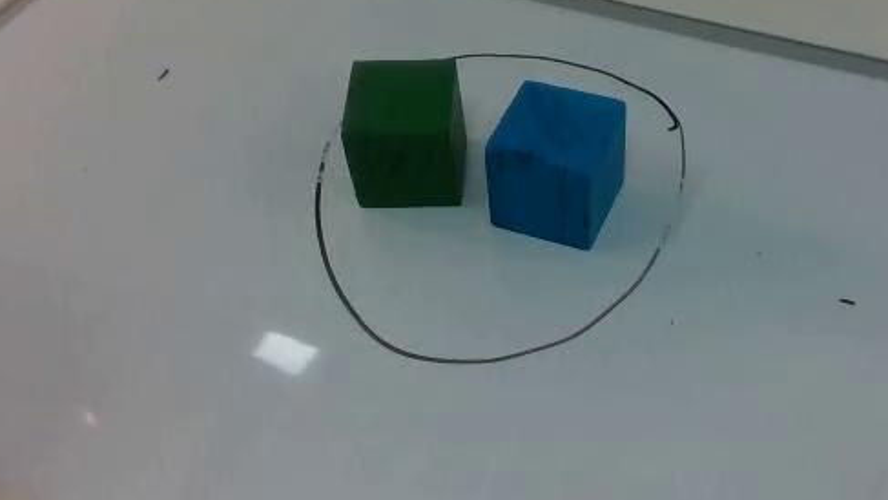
<question>Please identify which of the green cube at (402,128) and the whiteboard at (657,493) is nearest the camera.</question>
<answer>The whiteboard.</answer>
<question>Could a parallel gripper set to 0.03m close around the green cube at (402,128)? Write 1 for yes and 0 for no.</question>
<answer>0</answer>
